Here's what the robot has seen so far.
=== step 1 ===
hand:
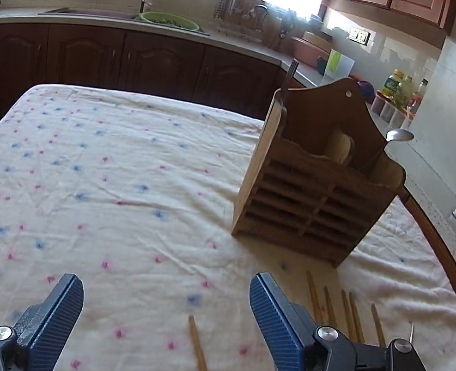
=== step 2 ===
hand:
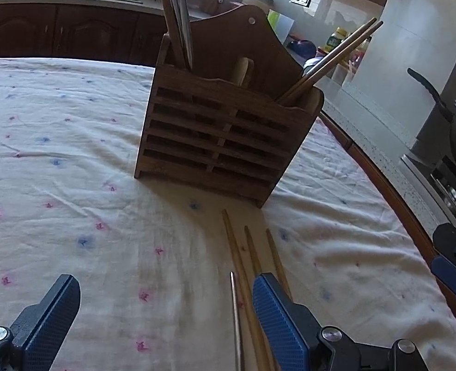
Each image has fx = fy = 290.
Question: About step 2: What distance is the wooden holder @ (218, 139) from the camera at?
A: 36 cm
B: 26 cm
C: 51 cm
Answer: B

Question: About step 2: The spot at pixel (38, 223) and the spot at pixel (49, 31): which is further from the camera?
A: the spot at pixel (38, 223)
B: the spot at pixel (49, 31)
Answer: B

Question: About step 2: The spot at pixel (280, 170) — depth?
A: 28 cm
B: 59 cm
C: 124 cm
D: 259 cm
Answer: A

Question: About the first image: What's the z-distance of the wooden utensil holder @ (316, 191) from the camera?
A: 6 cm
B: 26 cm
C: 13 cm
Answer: B

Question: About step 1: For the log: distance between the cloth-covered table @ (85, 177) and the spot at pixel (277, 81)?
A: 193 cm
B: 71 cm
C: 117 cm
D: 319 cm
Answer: C

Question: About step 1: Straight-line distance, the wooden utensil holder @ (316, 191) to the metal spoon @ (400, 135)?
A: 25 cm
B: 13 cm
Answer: B

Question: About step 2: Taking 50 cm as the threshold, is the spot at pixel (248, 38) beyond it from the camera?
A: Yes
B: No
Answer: B

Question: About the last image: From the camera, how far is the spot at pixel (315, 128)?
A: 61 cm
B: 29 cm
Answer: A

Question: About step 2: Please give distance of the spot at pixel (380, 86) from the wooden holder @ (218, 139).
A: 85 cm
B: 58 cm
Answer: A

